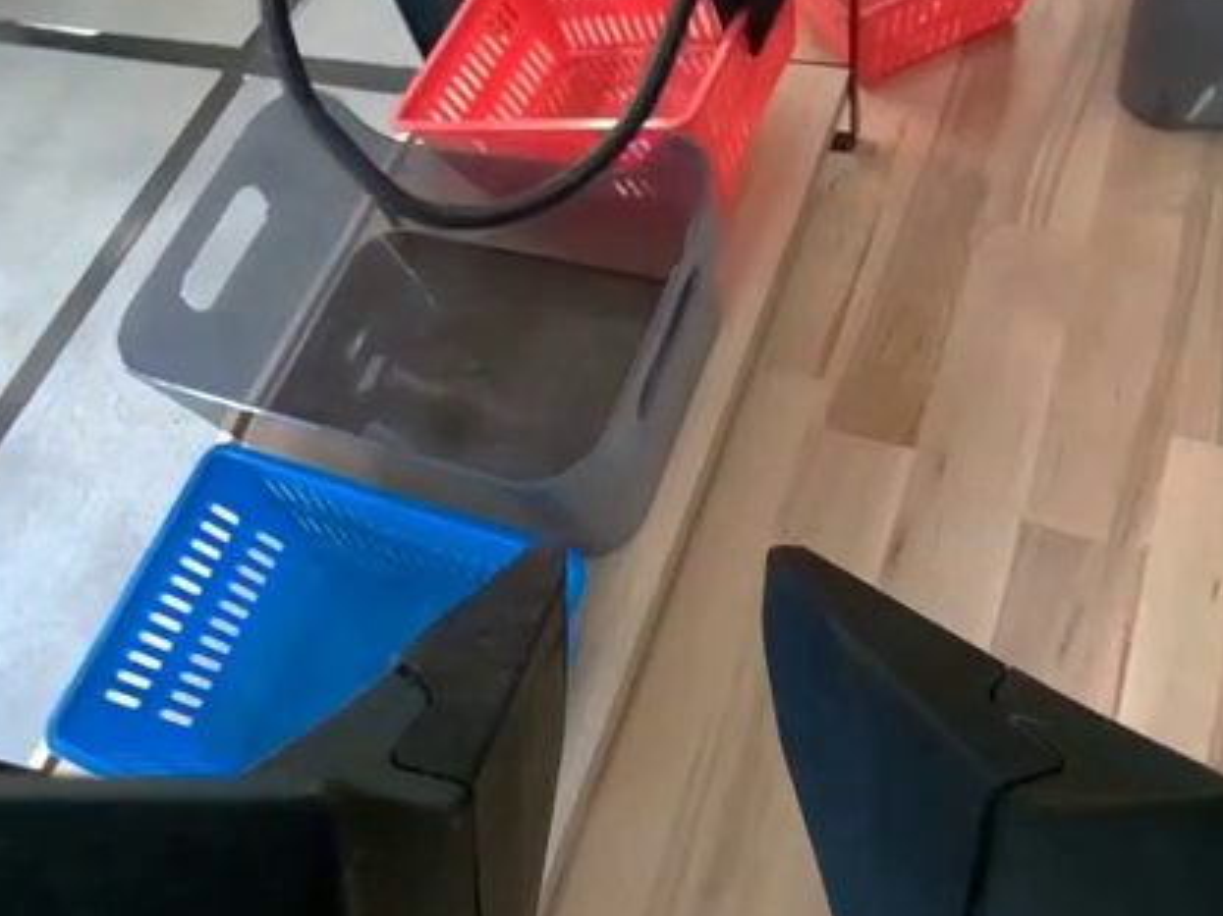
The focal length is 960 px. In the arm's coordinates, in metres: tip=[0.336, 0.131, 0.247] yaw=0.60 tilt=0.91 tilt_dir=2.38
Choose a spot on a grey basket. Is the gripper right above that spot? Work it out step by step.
Grey basket: at (467, 363)
Spot straight below the gripper: (825, 856)
Gap right in the image: about -0.127 m
Gap up in the image: about 0.195 m
Image right, in the arm's axes = (cos(yaw), sin(yaw)) = (cos(0.60), sin(0.60)) = (0.825, 0.565)
Image up, in the arm's axes = (-sin(yaw), cos(yaw)) = (-0.565, 0.825)
Move = gap right * image right + gap up * image up = -0.127 * (0.825, 0.565) + 0.195 * (-0.565, 0.825) = (-0.215, 0.089) m
New position = tip + move = (0.336, 0.131) + (-0.215, 0.089) = (0.121, 0.220) m
Distance to move = sqrt((-0.215)^2 + 0.089^2) = 0.233 m
Lined up (within 0.02 m)? 0.233 >= 0.02, so no
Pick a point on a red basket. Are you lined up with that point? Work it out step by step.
Red basket: at (520, 92)
Spot straight below the gripper: (825, 856)
Gap right in the image: about -0.102 m
Gap up in the image: about 0.335 m
Image right, in the arm's axes = (cos(yaw), sin(yaw)) = (cos(0.60), sin(0.60)) = (0.825, 0.565)
Image up, in the arm's axes = (-sin(yaw), cos(yaw)) = (-0.565, 0.825)
Move = gap right * image right + gap up * image up = -0.102 * (0.825, 0.565) + 0.335 * (-0.565, 0.825) = (-0.273, 0.219) m
New position = tip + move = (0.336, 0.131) + (-0.273, 0.219) = (0.063, 0.350) m
Distance to move = sqrt((-0.273)^2 + 0.219^2) = 0.350 m
Lined up (within 0.02 m)? 0.350 >= 0.02, so no
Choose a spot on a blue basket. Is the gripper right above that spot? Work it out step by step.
Blue basket: at (305, 569)
Spot straight below the gripper: (825, 856)
Gap right in the image: about -0.186 m
Gap up in the image: about 0.103 m
Image right, in the arm's axes = (cos(yaw), sin(yaw)) = (cos(0.60), sin(0.60)) = (0.825, 0.565)
Image up, in the arm's axes = (-sin(yaw), cos(yaw)) = (-0.565, 0.825)
Move = gap right * image right + gap up * image up = -0.186 * (0.825, 0.565) + 0.103 * (-0.565, 0.825) = (-0.212, -0.020) m
New position = tip + move = (0.336, 0.131) + (-0.212, -0.020) = (0.124, 0.111) m
Distance to move = sqrt((-0.212)^2 + (-0.020)^2) = 0.213 m
Lined up (within 0.02 m)? 0.213 >= 0.02, so no
